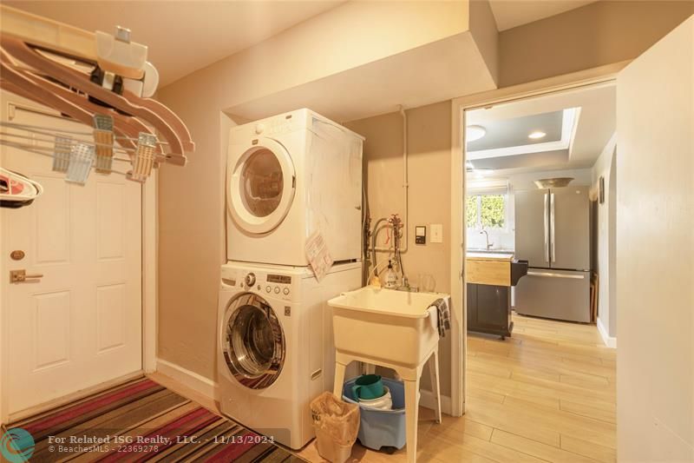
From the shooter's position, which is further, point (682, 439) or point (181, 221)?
point (181, 221)

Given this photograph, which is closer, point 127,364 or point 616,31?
point 616,31

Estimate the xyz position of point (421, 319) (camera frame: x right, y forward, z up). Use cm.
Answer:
(36, 155, -43)

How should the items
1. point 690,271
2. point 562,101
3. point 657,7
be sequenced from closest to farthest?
point 690,271, point 657,7, point 562,101

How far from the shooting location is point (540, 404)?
2.27 meters

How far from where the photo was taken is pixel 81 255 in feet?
7.82

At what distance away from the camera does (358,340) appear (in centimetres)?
170

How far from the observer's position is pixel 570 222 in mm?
4273

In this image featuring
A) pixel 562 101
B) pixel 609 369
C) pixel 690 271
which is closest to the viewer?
pixel 690 271

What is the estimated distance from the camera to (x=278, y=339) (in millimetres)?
1802

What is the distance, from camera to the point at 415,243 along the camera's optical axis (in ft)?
7.42

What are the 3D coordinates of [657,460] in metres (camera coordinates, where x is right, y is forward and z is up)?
(1.26, 1.30, -0.93)

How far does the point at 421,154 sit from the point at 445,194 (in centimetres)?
33

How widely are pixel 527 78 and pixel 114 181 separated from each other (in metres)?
3.03

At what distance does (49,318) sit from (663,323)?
3501 mm

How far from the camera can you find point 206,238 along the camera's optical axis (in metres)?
2.41

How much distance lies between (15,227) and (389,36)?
2593mm

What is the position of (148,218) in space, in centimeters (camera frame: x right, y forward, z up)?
(-170, 274, 11)

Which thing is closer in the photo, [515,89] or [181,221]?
[515,89]

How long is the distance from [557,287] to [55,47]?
16.9 feet

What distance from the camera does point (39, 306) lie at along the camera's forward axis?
7.19 feet

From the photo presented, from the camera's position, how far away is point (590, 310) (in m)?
4.21

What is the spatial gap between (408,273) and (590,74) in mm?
1529
